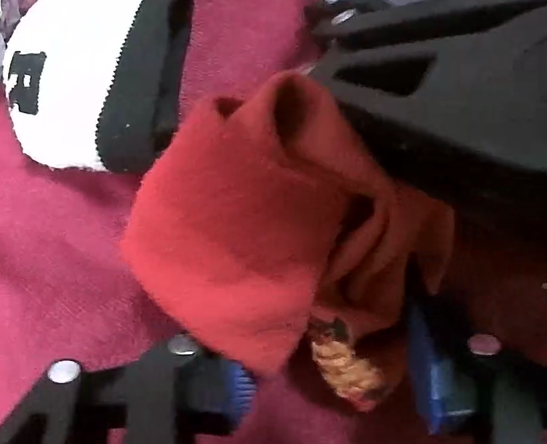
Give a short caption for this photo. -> Gripper over a crumpled fabric item
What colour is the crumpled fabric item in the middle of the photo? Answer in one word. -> Red
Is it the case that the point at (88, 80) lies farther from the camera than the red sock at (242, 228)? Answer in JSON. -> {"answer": true}
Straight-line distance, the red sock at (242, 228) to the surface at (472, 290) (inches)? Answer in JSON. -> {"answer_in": 3.1}
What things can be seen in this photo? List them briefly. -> crumpled fabric item, black-and-white object, dark gripper parts, cloth surface
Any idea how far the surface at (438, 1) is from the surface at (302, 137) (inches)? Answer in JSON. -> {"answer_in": 1.7}
